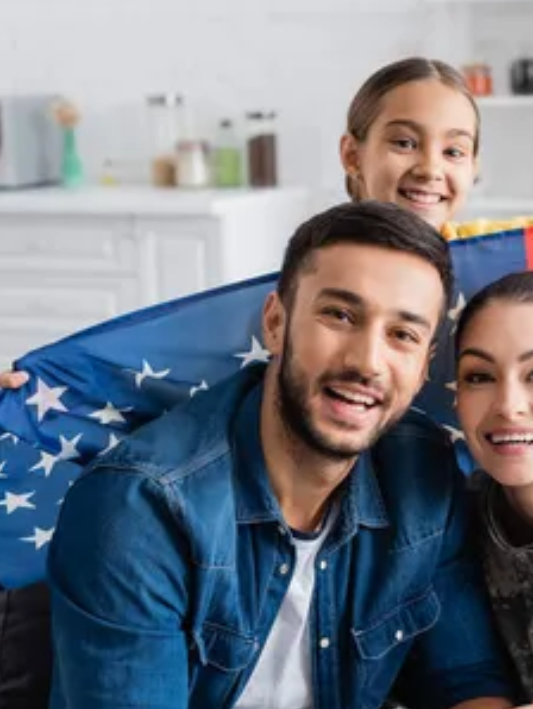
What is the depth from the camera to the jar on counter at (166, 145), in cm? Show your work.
Edge pixels: (163, 93), (169, 187)
Physical size across the line of sight ~ 28.0 cm
Size in pixels = sqrt((169 - 163)**2 + (187 - 93)**2) = 94 px
Focal length ~ 1820 px
Depth = focal length * physical size / size in pixels = 1820 * 28.0 / 94 = 542.1 cm
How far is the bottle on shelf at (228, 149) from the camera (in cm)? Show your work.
Edge pixels: (226, 118), (229, 188)
Physical size across the line of sight ~ 20.6 cm
Size in pixels = sqrt((229 - 226)**2 + (188 - 118)**2) = 70 px
Depth = focal length * physical size / size in pixels = 1820 * 20.6 / 70 = 535.6 cm
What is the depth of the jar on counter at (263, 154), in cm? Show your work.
Edge pixels: (260, 111), (263, 189)
Physical size across the line of sight ~ 22.7 cm
Size in pixels = sqrt((263 - 260)**2 + (189 - 111)**2) = 78 px
Depth = focal length * physical size / size in pixels = 1820 * 22.7 / 78 = 529.7 cm
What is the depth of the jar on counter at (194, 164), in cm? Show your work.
Edge pixels: (192, 140), (192, 189)
Physical size across the line of sight ~ 14.1 cm
Size in pixels = 189 - 140 = 49 px
Depth = focal length * physical size / size in pixels = 1820 * 14.1 / 49 = 523.7 cm
